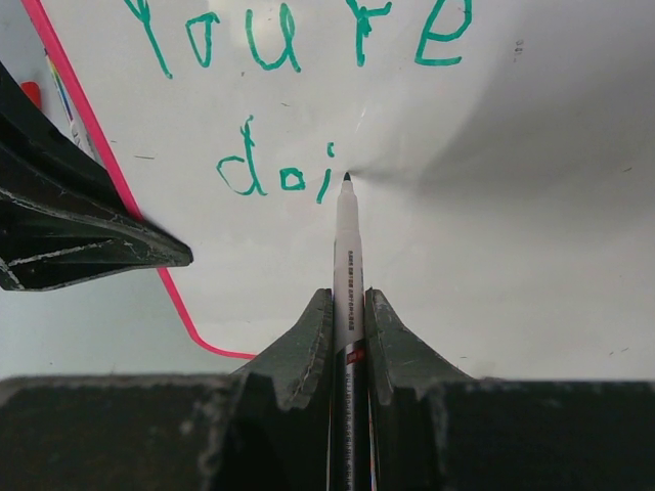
The point at (271, 356) sits 9.0 centimetres from the camera.
In this image, the depth of the point at (168, 208) is roughly 22.2 centimetres.
The depth offset of the point at (403, 151) relative to the point at (460, 377) is 9.7 centimetres.
The point at (347, 91) lies at roughly 15.9 centimetres from the camera.
The z-distance from the camera to the point at (287, 113) is 17.0 centimetres.
The camera sees the point at (300, 51) at a depth of 15.1 centimetres.
